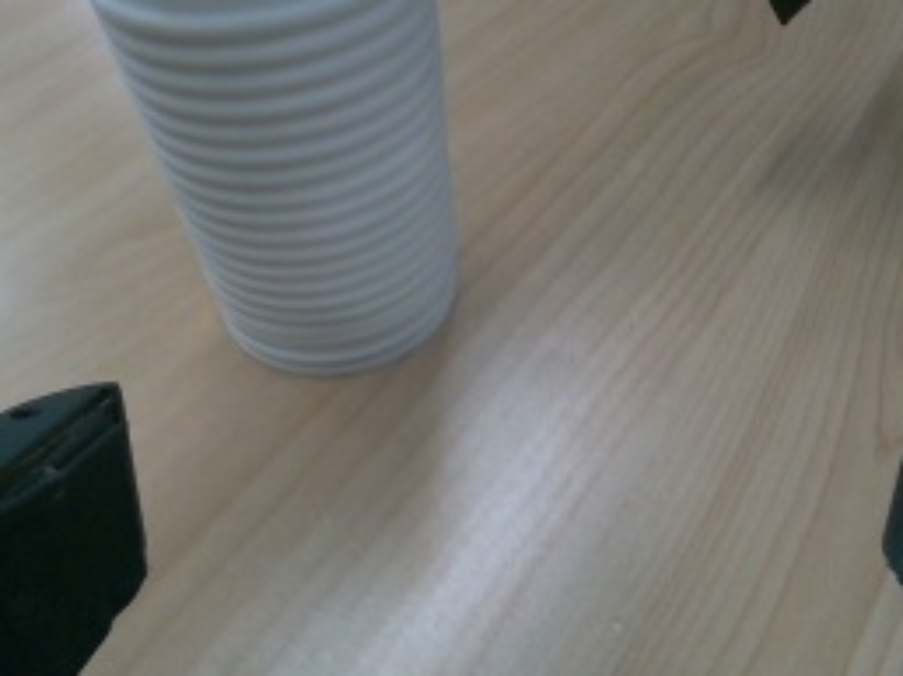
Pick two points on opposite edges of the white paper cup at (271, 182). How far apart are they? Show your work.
Physical size ≈ 6.6 cm
Edge pixels: (172, 191), (447, 167)
Apparent size = √((447 − 172)² + (191 − 167)²) = 276 px
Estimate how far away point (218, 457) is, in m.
0.200
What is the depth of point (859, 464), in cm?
18.8
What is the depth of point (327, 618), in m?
0.171
